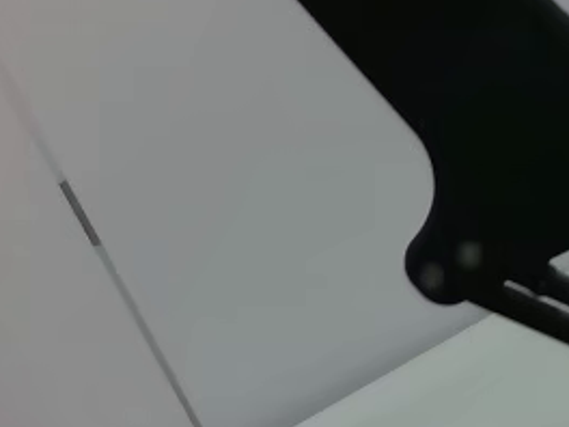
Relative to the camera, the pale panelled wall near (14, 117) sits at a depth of 0.85 meters.
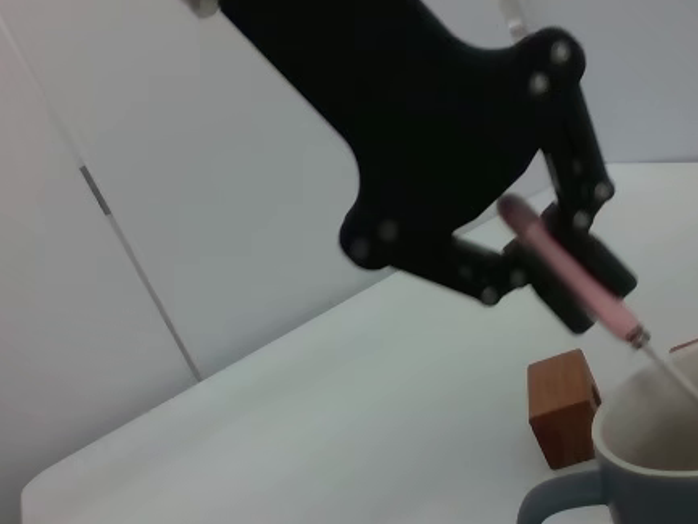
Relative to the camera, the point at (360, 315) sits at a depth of 0.84 meters.
